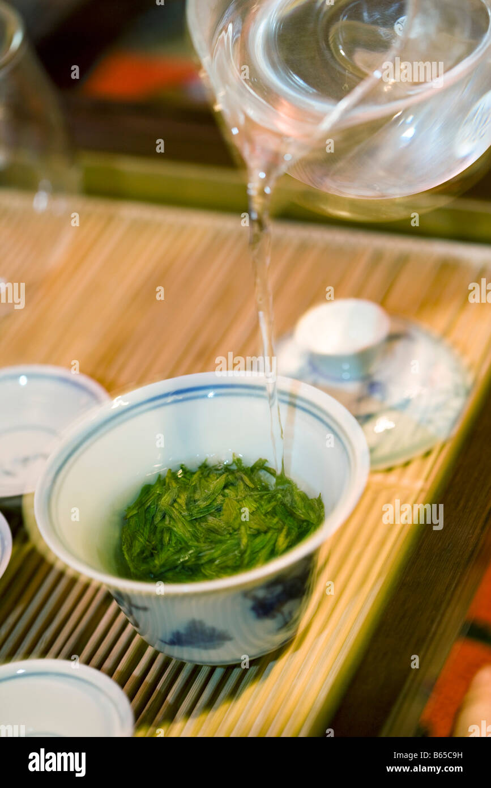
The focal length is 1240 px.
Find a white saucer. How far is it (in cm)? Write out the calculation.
Pixel: (394, 390)
Opposite edges: (278, 363), (464, 407)
Span in pixels = √((464 − 278)² + (407 − 363)²) = 191 px
Physical span ≈ 7.1 cm
Distance from the camera = focal length × physical span / span in pixels = 1240 × 7.1 / 191 = 46.1 cm
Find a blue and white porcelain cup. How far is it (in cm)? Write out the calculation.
Pixel: (190, 440)
Opposite edges: (46, 542), (367, 460)
Span in pixels = √((367 − 46)² + (542 − 460)²) = 331 px
Physical span ≈ 10.2 cm
Distance from the camera = focal length × physical span / span in pixels = 1240 × 10.2 / 331 = 38.2 cm
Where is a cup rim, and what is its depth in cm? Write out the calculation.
Pixel: (232, 580)
Opposite edges: (36, 513), (369, 457)
Span in pixels = √((369 − 36)² + (513 − 457)²) = 338 px
Physical span ≈ 9.8 cm
Distance from the camera = focal length × physical span / span in pixels = 1240 × 9.8 / 338 = 36.0 cm
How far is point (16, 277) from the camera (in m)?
0.537
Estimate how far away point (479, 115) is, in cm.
39.7
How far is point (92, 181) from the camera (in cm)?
55.9
